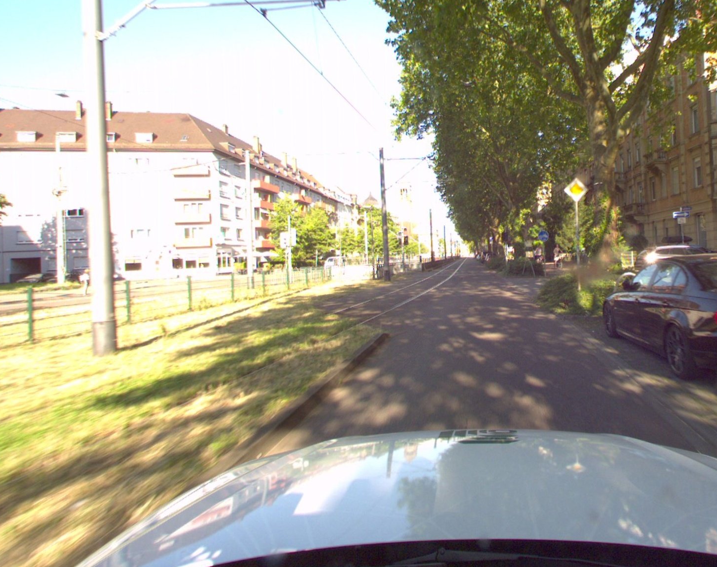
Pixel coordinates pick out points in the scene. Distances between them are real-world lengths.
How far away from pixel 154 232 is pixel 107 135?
58.1 meters

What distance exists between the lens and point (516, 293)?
18.0 m

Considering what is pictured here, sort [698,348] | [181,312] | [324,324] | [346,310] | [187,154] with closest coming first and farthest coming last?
[698,348] < [324,324] < [346,310] < [181,312] < [187,154]

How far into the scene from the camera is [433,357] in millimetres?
7150

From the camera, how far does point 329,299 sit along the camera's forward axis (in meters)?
18.7

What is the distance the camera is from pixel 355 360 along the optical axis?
681 cm

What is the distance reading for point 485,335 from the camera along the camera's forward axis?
8819mm

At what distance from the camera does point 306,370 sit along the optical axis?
664 cm

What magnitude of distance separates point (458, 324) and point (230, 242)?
6075 cm

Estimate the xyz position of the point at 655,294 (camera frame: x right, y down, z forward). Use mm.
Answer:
(3817, 171, 5539)

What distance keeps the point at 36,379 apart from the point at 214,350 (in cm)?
230

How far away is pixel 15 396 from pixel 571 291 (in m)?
9.89

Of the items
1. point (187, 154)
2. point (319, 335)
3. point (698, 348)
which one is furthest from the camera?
point (187, 154)

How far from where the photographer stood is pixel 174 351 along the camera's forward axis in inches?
375

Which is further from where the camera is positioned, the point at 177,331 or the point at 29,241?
the point at 29,241

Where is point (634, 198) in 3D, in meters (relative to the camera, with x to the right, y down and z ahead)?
(24.83, -7.44, 38.63)

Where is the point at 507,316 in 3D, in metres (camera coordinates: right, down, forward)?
(3.66, 0.82, 11.29)

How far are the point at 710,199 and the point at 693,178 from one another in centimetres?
275

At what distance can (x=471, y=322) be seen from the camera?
10.6 m

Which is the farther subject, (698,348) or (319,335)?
(319,335)

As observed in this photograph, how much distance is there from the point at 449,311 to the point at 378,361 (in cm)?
632

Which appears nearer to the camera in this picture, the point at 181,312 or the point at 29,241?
the point at 181,312

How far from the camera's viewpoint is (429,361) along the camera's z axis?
699 centimetres
